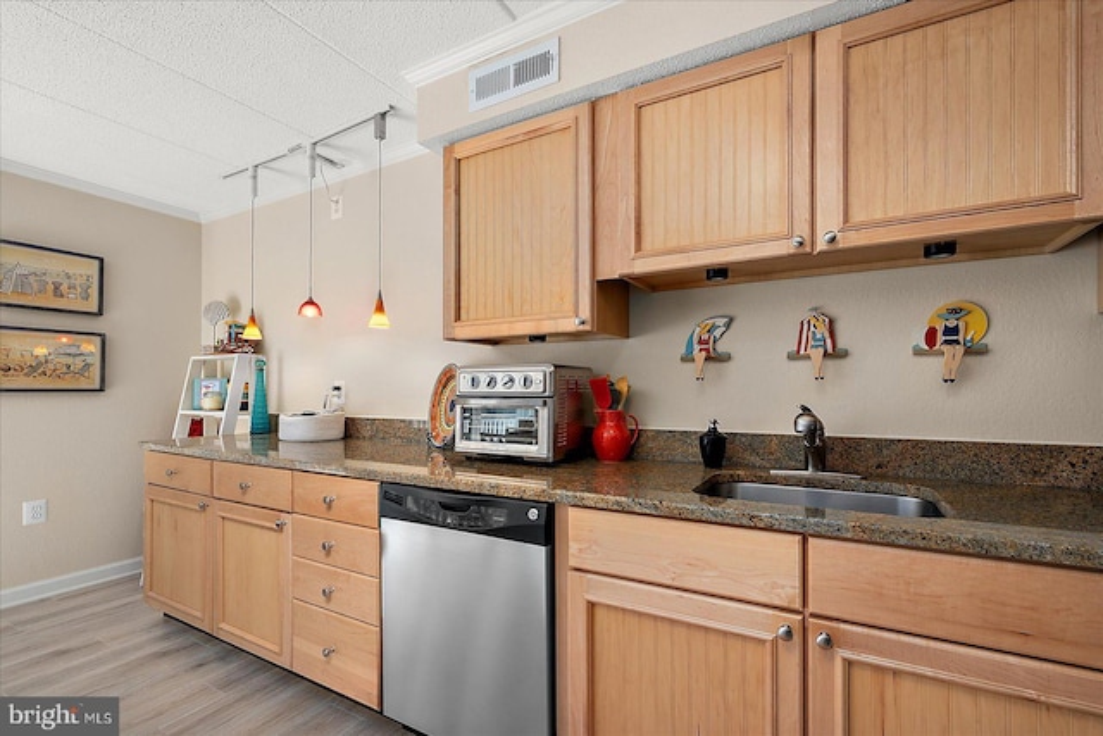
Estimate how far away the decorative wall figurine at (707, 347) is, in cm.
186.6
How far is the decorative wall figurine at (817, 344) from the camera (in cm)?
169.7
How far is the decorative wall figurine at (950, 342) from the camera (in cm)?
152.4
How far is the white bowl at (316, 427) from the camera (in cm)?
252.3
